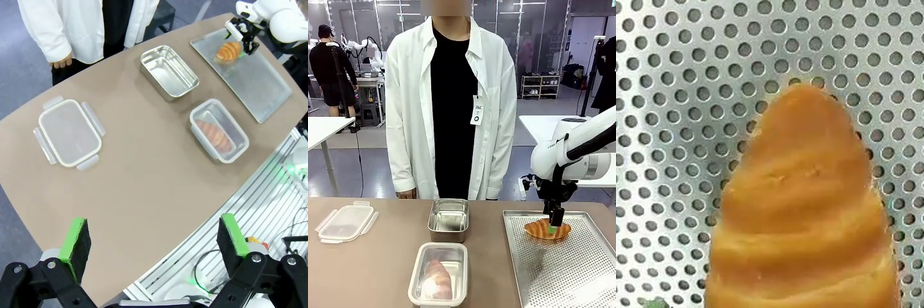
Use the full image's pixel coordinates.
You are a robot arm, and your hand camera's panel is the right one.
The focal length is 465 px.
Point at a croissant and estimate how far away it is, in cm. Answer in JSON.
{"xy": [803, 237], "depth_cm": 13.9}
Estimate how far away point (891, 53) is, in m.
0.159
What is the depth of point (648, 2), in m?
0.150
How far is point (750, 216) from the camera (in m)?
0.144
